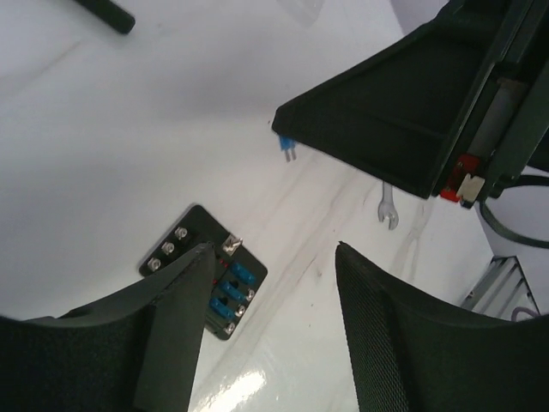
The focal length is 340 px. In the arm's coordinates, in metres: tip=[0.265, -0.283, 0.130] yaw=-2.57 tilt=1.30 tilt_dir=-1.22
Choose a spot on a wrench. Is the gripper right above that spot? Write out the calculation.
Wrench: at (386, 210)
Spot straight below the gripper: (163, 278)
Gap right in the picture ≈ 0.266 m
Gap up in the picture ≈ 0.103 m
Picture right, in the arm's axes = (cos(yaw), sin(yaw)) = (cos(-2.57), sin(-2.57)) = (-0.841, -0.541)
Picture up, in the arm's axes = (-sin(yaw), cos(yaw)) = (0.541, -0.841)
Move = gap right × picture right + gap up × picture up = 0.266 × (-0.841, -0.541) + 0.103 × (0.541, -0.841) = (-0.168, -0.231) m
Target = tip + move = (0.265, -0.283) + (-0.168, -0.231) = (0.097, -0.514) m
Length of the move = √((-0.168)² + (-0.231)²) = 0.286 m
Lined up (within 0.02 m)? 0.286 ≥ 0.02, so no
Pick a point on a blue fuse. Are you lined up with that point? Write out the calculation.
Blue fuse: at (238, 270)
Spot straight below the gripper: (163, 278)
Gap right in the picture ≈ 0.046 m
Gap up in the picture ≈ 0.006 m
Picture right, in the arm's axes = (cos(yaw), sin(yaw)) = (cos(-2.57), sin(-2.57)) = (-0.841, -0.541)
Picture up, in the arm's axes = (-sin(yaw), cos(yaw)) = (0.541, -0.841)
Move = gap right × picture right + gap up × picture up = 0.046 × (-0.841, -0.541) + 0.006 × (0.541, -0.841) = (-0.035, -0.030) m
Target = tip + move = (0.265, -0.283) + (-0.035, -0.030) = (0.230, -0.313) m
Length of the move = √((-0.035)² + (-0.030)²) = 0.046 m
Lined up (within 0.02 m)? 0.046 ≥ 0.02, so no
